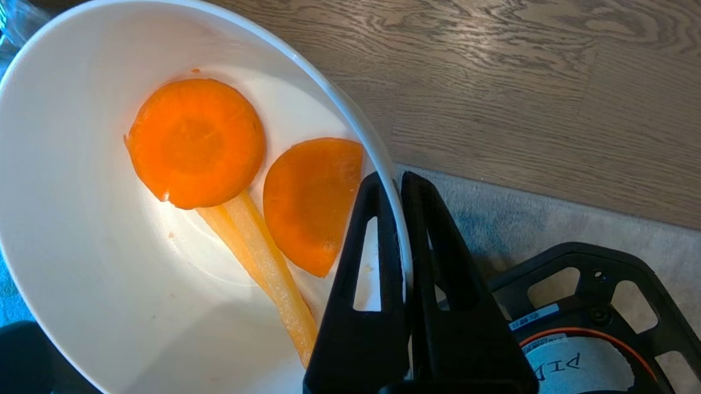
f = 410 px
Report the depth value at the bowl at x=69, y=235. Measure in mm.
132 mm
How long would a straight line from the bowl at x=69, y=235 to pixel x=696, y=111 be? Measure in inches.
33 in
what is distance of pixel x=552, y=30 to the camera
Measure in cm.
65 cm
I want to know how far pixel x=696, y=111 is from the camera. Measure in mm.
633 mm
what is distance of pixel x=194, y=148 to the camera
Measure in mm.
137 mm
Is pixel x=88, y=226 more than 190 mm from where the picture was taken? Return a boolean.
False
